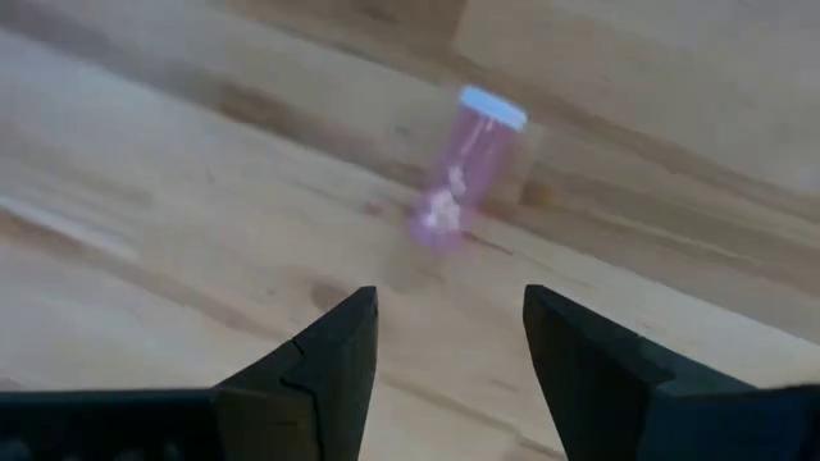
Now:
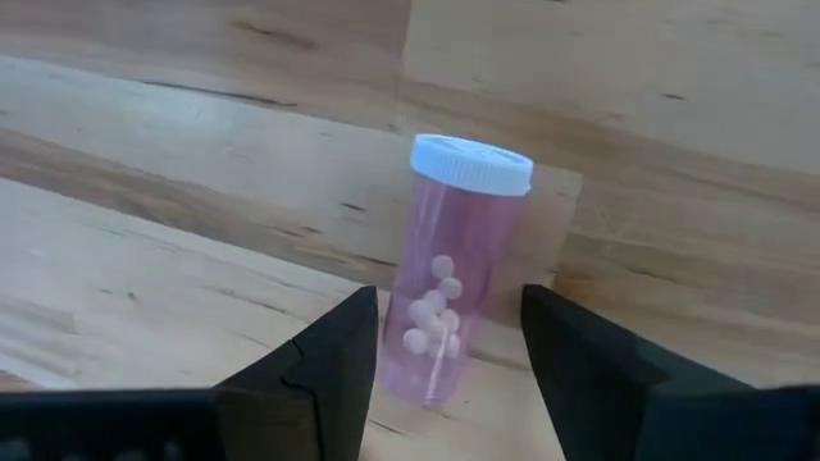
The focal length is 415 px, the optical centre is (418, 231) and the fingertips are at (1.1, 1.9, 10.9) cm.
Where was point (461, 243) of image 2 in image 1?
[472, 162]
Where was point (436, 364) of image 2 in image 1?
[440, 238]
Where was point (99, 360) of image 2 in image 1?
[167, 231]
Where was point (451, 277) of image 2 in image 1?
[460, 180]
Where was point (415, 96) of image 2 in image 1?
[458, 65]
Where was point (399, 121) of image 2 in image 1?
[443, 80]
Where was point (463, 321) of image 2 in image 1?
[463, 212]
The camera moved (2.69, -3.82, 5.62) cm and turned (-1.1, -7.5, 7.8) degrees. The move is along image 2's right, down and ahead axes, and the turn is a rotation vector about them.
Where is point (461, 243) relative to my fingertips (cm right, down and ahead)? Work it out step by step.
In image 1: (472, 162)
Lens distortion: small
Without the rotation = (472, 162) rotated by (1.1, 7.5, -7.8) degrees = (518, 141)
Parallax in y = 141 - 243 = -102 px
Pixels from centre = 141 - 231 = -90 px
Depth = (focal length * move down - pixels from centre * move ahead) / parallax = (415 * (-3.82) - (-90) * 5.62) / (-102) = (-1585.3 - (-505.8)) / (-102) = -1079.5 / (-102) = 10.6 cm
Right of the camera = (x - centre x) * depth / focal length = (461 - 418) * 10.6 / 415 = 1.1 cm
Down from the camera = (y - centre y) * depth / focal length = (243 - 231) * 10.6 / 415 = 0.3 cm
From the fingertips = (right, down, depth) - fingertips = (1.1, 0.3, 10.6) - (1.1, 1.9, 10.9) = (0.0, -1.6, -0.3) cm
Between the fingers? maybe
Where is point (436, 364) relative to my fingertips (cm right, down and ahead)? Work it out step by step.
In image 1: (440, 238)
Lens distortion: small
Without the rotation = (440, 238) rotated by (1.1, 7.5, -7.8) degrees = (495, 223)
Parallax in y = 223 - 364 = -141 px
Pixels from centre = 223 - 231 = -8 px
Depth = (focal length * move down - pixels from centre * move ahead) / parallax = (415 * (-3.82) - (-8) * 5.62) / (-141) = (-1585.3 - (-44.96)) / (-141) = -1540.34 / (-141) = 10.9 cm
Right of the camera = (x - centre x) * depth / focal length = (436 - 418) * 10.9 / 415 = 0.5 cm
Down from the camera = (y - centre y) * depth / focal length = (364 - 231) * 10.9 / 415 = 3.5 cm
From the fingertips = (right, down, depth) - fingertips = (0.5, 3.5, 10.9) - (1.1, 1.9, 10.9) = (-0.6, 1.6, 0.0) cm
Between the fingers? maybe
